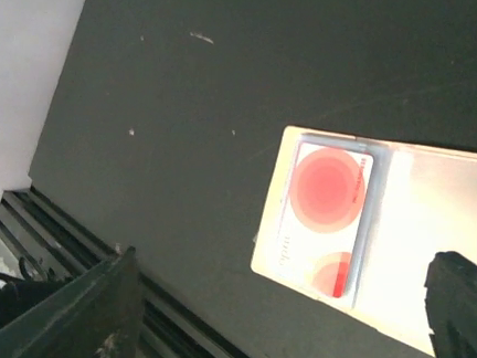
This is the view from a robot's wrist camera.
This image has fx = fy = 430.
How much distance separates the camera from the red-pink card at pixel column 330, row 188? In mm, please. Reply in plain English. In this image, the depth of the red-pink card at pixel column 330, row 188 is roughly 269 millimetres.
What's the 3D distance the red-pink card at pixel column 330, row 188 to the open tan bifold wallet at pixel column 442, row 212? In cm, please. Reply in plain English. A string stretched from the red-pink card at pixel column 330, row 188 to the open tan bifold wallet at pixel column 442, row 212 would measure 6.8 centimetres.
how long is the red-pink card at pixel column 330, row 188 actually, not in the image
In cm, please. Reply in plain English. End to end, the red-pink card at pixel column 330, row 188 spans about 8.8 centimetres.
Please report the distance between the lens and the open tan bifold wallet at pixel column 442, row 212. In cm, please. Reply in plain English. The distance between the lens and the open tan bifold wallet at pixel column 442, row 212 is 22.6 centimetres.
